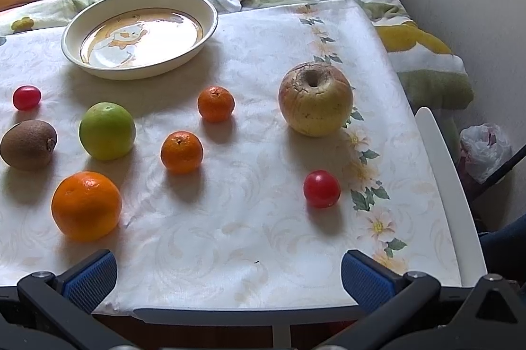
With x increasing to the right across the image, is the x-coordinate of the large orange @ (85,204) greater than that of the cherry tomato @ (322,191)?
[A] yes
[B] no
=> [B] no
Which way should I slide the picture under the crop box to centre the bowl @ (149,31), left or right?
[A] left
[B] right
=> [B] right
Tap the cherry tomato @ (322,191) on its right side, camera view. Does the cherry tomato @ (322,191) end up farther or closer, relative to the large orange @ (85,204)?
[A] farther
[B] closer
=> [B] closer
